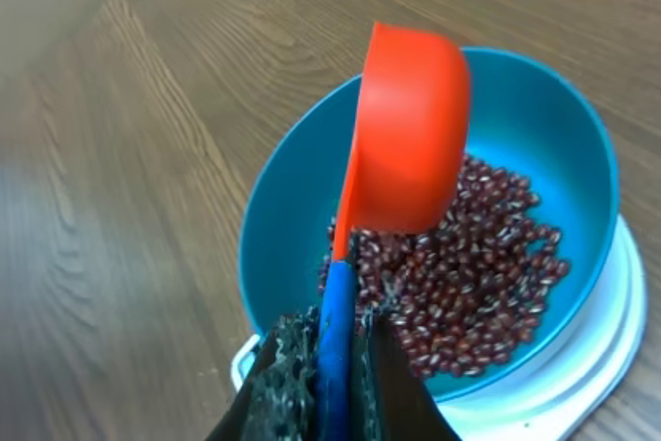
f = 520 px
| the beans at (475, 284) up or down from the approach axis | Down. |
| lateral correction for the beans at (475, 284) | Right. |
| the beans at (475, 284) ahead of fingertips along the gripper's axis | 11.9 cm. |
